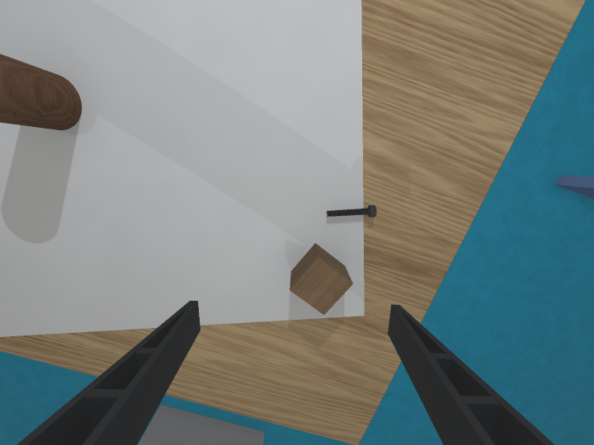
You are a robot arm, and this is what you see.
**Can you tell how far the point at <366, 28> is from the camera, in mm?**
approximately 194 mm

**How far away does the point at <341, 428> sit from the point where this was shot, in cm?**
approximately 28.7 cm

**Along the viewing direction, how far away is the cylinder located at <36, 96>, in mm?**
approximately 172 mm

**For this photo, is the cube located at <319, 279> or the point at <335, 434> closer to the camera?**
the cube located at <319, 279>

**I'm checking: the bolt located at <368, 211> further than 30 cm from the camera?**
no

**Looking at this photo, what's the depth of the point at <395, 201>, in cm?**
approximately 22.5 cm

